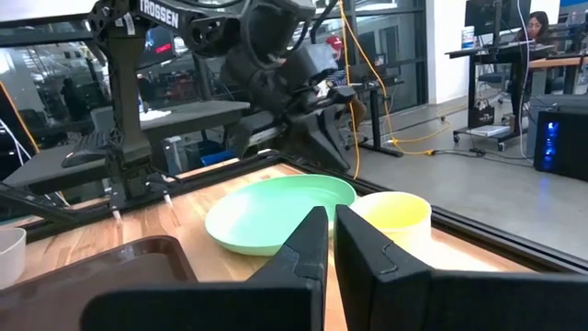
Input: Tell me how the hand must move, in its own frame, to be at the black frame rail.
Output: Right: 10.0 inches, then down: 6.3 inches, then forward: 7.1 inches.
